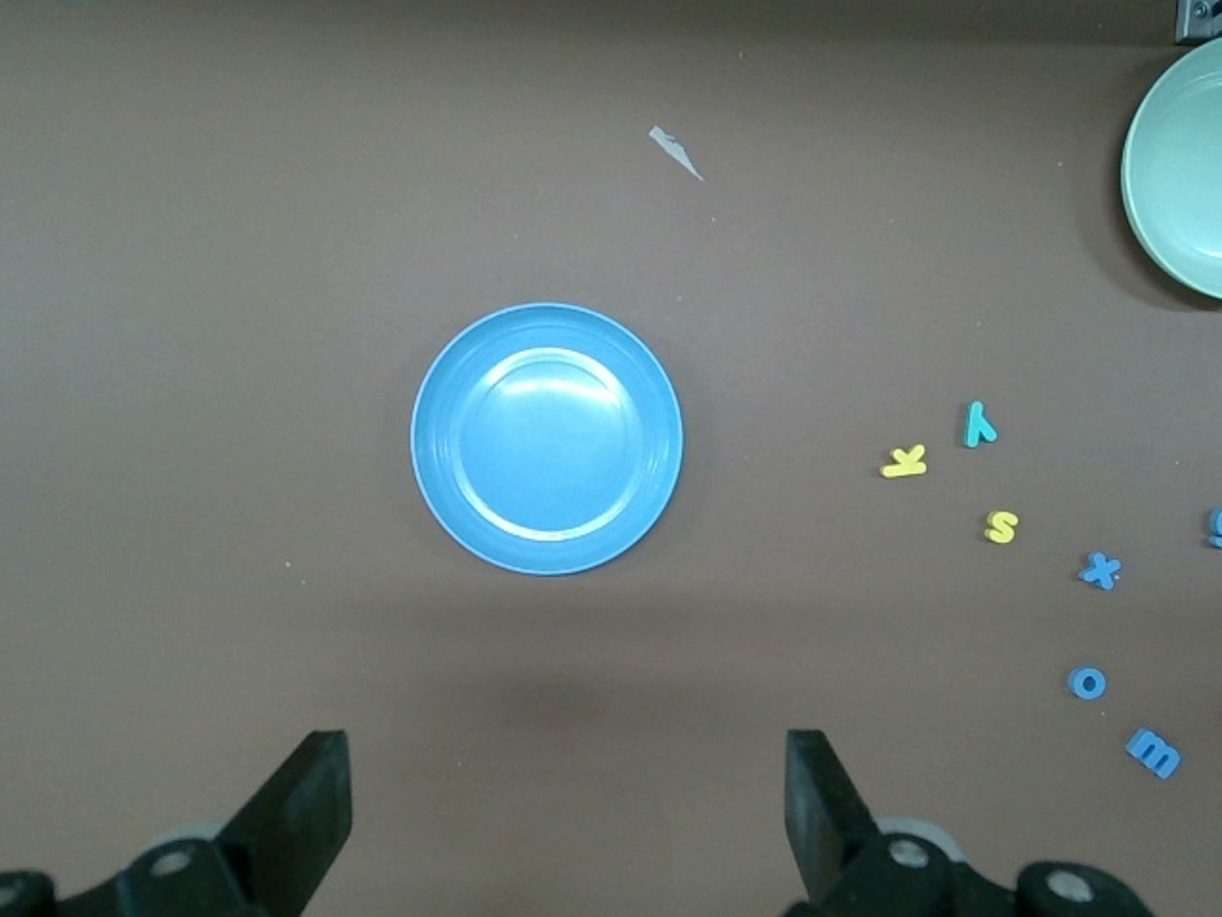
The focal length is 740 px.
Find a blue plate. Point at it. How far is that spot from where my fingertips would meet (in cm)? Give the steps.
Where the fingertips would meet: at (570, 746), depth ≈ 16.4 cm
Blue plate: at (545, 419), depth ≈ 55.7 cm
Forward = object depth - fingertip depth = 55.7 - 16.4 = 39.3 cm
Right of the fingertips ≈ -4.4 cm
Down from the fingertips ≈ -9.8 cm
Distance = √(forward² + right² + down²) = √(39.3² + (-4.4)² + (-9.8)²) = 40.7 cm
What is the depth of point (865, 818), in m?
0.116
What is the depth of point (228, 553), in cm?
56.3
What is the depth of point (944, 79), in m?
0.558
